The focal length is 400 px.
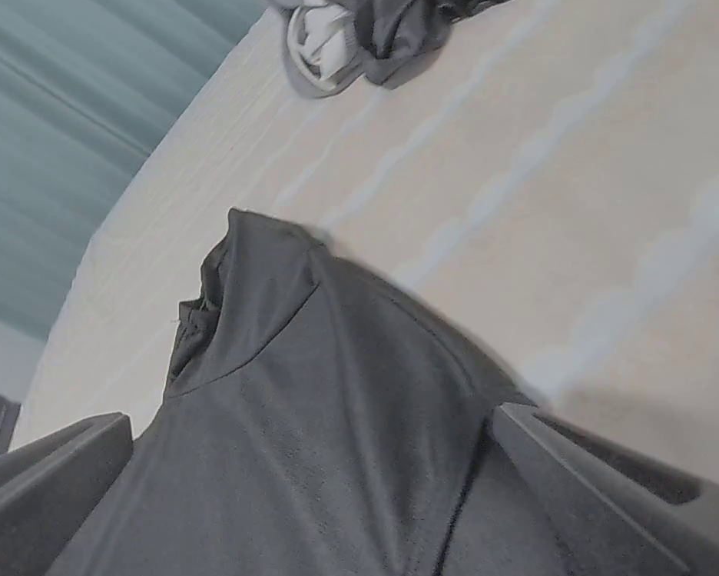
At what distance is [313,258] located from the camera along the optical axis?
0.747 feet

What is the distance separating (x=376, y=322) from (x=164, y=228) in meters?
0.483

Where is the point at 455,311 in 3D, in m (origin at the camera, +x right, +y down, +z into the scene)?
(0.040, 0.010, 0.169)

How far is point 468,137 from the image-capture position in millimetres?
202

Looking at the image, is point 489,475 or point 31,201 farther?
point 31,201

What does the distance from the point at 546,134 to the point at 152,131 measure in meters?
1.589

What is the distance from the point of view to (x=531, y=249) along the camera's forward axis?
6.09 inches

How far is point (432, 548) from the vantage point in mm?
128

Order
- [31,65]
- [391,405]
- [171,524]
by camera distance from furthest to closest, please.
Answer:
1. [31,65]
2. [171,524]
3. [391,405]

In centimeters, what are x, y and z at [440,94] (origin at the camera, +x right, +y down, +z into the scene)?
(5.4, -12.0, 23.2)

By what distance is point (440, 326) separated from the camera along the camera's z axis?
16.5 centimetres

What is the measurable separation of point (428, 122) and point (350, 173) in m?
0.064

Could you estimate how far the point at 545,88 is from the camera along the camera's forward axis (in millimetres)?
176

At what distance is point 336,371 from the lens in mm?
190

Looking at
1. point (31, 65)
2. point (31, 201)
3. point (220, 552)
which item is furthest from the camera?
point (31, 201)

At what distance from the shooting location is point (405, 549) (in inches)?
5.23

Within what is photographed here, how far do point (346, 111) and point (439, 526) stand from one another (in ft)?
0.950

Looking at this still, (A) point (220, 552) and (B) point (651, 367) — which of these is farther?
(A) point (220, 552)

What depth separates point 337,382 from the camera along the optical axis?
0.618 feet

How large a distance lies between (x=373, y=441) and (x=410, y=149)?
16.3 centimetres

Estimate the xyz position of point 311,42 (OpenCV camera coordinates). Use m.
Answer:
(-0.038, -0.213, 0.305)

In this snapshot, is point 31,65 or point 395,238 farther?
point 31,65

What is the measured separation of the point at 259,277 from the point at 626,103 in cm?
24.0
